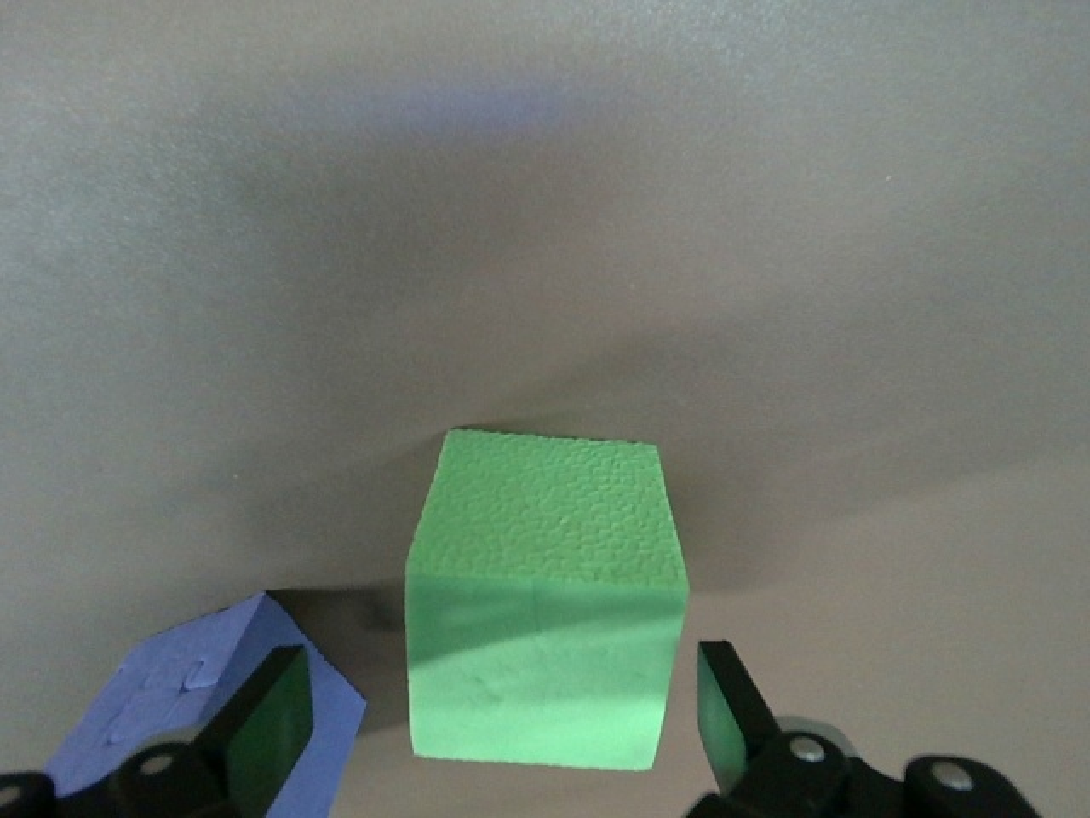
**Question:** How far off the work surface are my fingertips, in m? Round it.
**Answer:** 0.05 m

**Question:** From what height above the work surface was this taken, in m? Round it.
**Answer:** 0.16 m

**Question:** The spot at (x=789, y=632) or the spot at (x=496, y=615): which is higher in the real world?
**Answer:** the spot at (x=496, y=615)

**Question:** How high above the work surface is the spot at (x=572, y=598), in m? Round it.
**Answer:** 0.06 m

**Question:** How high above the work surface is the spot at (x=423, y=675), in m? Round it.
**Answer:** 0.06 m

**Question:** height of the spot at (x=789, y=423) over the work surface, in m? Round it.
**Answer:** 0.00 m

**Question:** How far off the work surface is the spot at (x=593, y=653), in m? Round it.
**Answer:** 0.06 m

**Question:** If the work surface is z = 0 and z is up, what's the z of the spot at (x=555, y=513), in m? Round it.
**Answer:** 0.04 m

